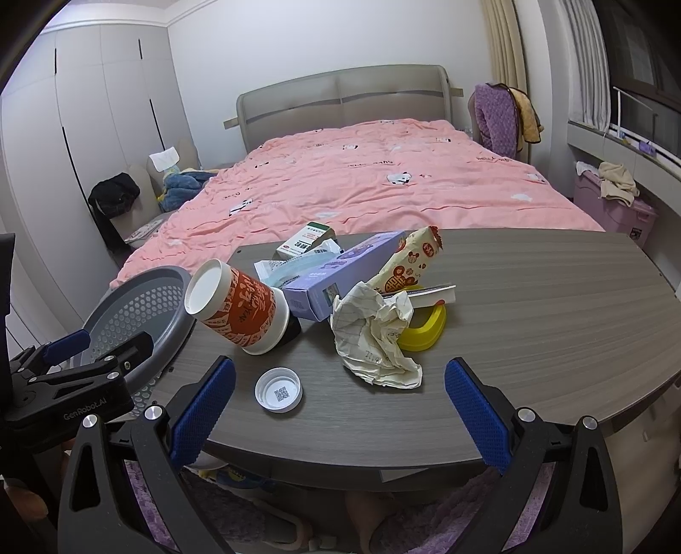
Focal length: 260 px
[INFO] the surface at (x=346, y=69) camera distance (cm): 168.3
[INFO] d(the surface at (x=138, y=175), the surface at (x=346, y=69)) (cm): 186.3
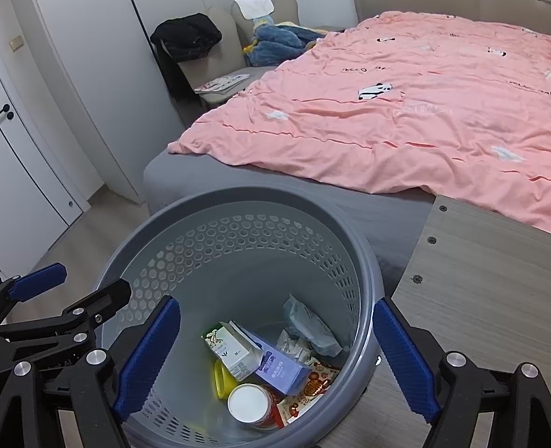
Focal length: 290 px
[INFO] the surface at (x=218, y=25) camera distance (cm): 133.7
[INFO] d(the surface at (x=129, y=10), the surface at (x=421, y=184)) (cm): 166.5
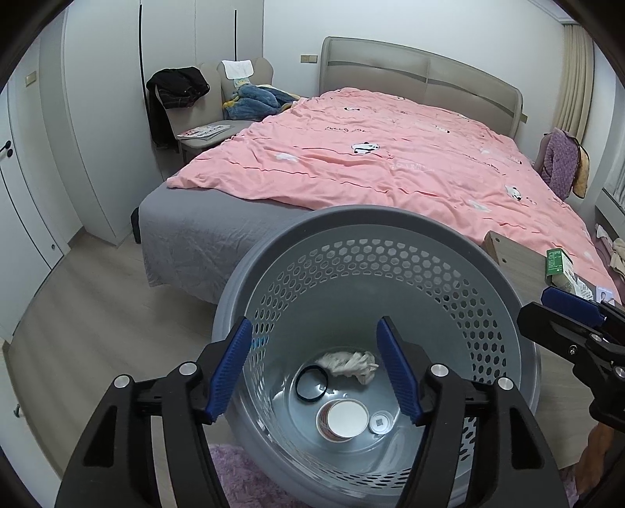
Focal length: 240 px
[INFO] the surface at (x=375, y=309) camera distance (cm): 31.1
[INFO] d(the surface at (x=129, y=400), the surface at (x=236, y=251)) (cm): 45.7
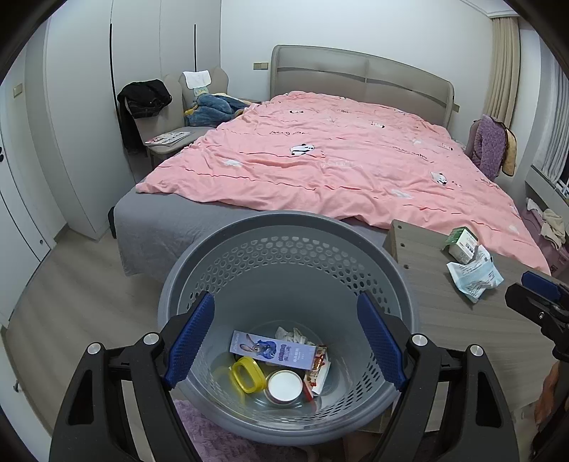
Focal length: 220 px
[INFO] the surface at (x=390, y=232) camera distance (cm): 33.8
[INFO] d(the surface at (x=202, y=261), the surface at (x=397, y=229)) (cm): 28.7
